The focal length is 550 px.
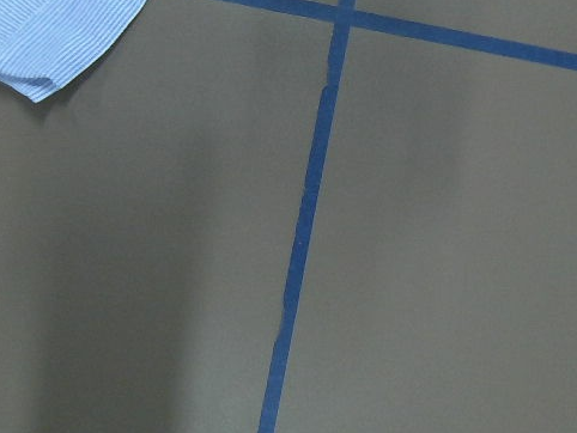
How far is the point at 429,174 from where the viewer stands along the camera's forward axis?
34.6cm

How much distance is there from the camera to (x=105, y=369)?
1.099 ft

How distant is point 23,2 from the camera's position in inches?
13.07

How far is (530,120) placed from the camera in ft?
1.146

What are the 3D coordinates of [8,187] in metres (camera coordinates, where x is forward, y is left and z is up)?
(0.333, 0.169, 0.018)

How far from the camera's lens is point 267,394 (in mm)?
340

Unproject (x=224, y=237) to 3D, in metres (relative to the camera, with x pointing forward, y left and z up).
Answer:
(0.339, 0.039, -0.013)

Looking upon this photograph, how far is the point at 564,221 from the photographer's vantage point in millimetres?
350

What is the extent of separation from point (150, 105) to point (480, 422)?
285 millimetres

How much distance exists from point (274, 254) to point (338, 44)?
0.441ft

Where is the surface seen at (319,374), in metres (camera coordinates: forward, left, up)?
(0.341, -0.019, -0.099)

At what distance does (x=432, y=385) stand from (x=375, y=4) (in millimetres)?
239

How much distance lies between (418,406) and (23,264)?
0.258 m

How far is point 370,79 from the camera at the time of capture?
34.4 centimetres

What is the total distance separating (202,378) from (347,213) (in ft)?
0.445

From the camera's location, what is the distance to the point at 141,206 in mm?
337

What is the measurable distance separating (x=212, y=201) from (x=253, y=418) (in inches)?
5.37

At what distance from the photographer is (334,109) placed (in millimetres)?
343
